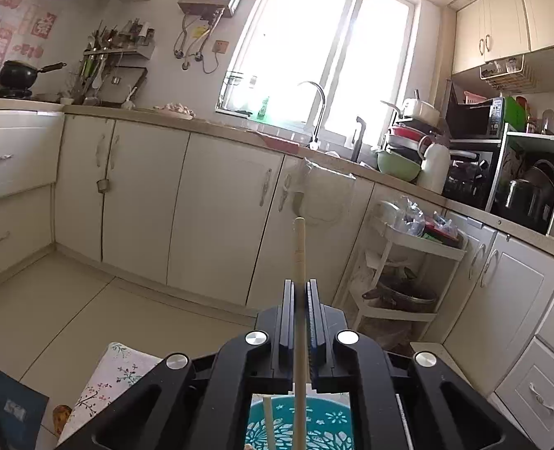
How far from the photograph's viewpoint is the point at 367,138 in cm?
143.9

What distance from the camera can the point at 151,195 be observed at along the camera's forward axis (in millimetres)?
928

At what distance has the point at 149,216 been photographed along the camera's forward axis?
3.129 feet

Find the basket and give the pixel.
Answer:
(331, 442)

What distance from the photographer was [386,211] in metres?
0.81

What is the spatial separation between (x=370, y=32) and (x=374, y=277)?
1582mm

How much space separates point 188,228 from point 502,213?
131.2 centimetres

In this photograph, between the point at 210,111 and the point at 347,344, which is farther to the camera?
the point at 210,111

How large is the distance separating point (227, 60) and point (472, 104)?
1.47 meters

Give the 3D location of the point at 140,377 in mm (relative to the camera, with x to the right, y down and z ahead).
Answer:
(-186, 201, 258)

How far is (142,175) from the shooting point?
90.4 cm

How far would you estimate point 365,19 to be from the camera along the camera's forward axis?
1.24 metres

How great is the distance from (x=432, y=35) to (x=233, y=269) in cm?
197.4

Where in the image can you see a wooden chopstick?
(298,252)

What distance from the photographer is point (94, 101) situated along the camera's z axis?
1.06 metres

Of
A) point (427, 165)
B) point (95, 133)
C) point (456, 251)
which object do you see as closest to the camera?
point (456, 251)

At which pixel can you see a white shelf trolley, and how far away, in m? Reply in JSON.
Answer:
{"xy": [404, 268], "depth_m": 0.885}

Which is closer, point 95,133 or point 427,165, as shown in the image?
point 95,133

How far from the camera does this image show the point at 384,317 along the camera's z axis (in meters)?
0.80

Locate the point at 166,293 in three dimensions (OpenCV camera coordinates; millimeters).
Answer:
(-510, 310, 1063)
